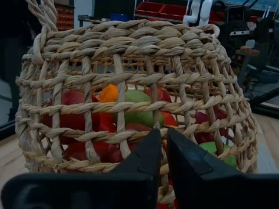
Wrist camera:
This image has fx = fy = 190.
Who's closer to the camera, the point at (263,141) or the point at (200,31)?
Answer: the point at (200,31)
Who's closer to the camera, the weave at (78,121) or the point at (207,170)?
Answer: the point at (207,170)
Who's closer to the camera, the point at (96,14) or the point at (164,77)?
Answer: the point at (164,77)
